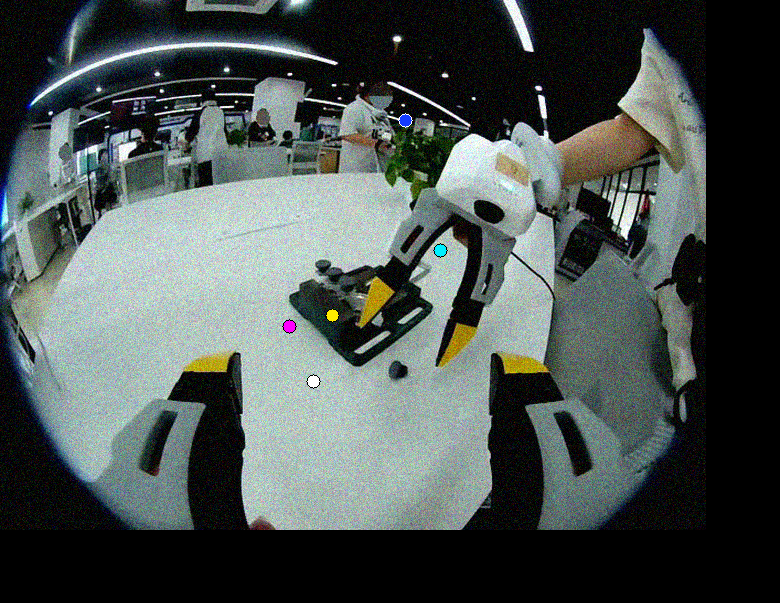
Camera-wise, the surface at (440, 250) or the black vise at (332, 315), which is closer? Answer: the black vise at (332, 315)
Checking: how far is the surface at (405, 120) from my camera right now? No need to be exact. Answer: 204 inches
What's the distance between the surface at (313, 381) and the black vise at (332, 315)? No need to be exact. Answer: 3 inches
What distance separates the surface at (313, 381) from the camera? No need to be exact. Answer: 8 inches
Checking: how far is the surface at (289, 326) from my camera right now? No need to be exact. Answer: 10 inches
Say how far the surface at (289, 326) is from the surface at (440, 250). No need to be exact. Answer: 15 inches
